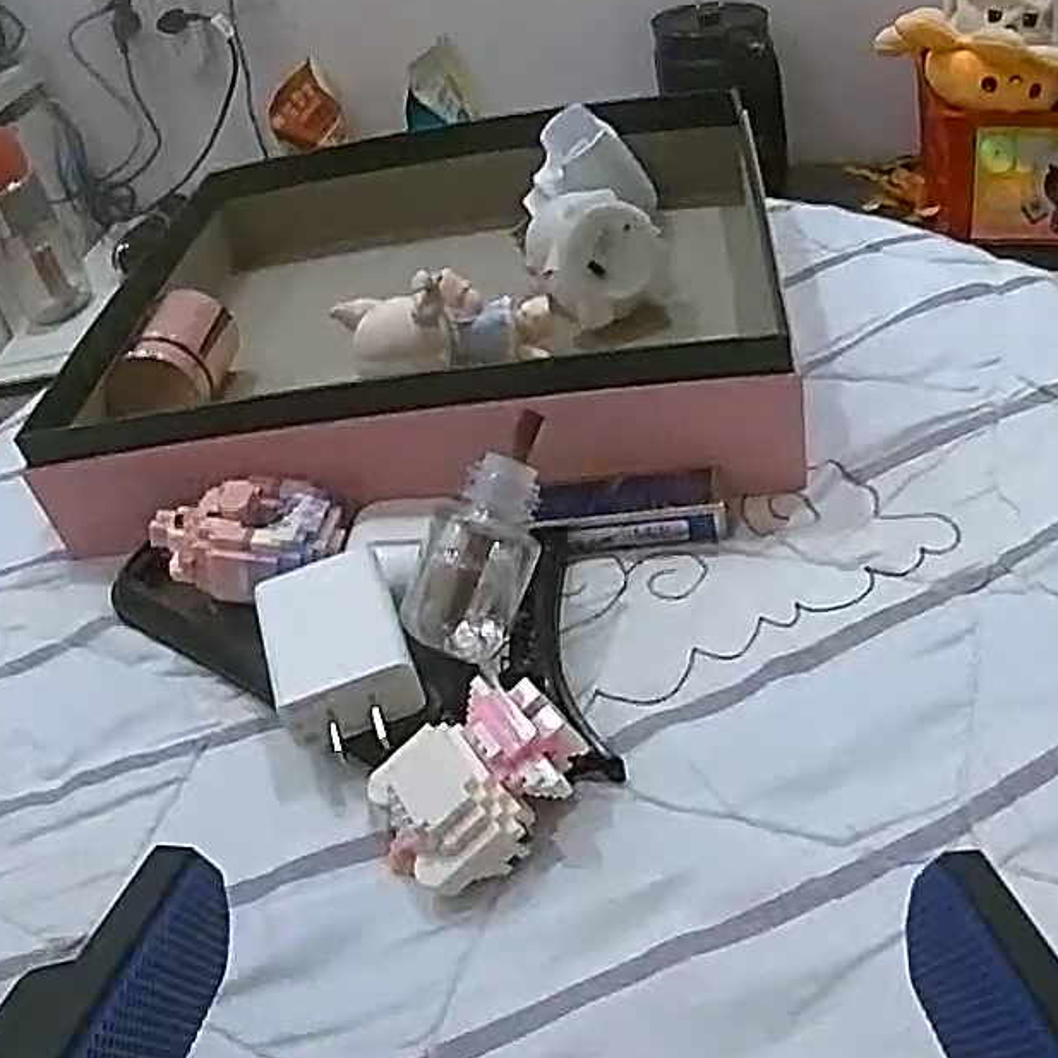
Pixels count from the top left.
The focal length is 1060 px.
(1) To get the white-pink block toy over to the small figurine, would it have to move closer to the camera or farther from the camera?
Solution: farther
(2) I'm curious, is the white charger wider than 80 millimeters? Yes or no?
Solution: no
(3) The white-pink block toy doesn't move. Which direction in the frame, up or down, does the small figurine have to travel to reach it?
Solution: down
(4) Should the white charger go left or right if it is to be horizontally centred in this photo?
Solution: right
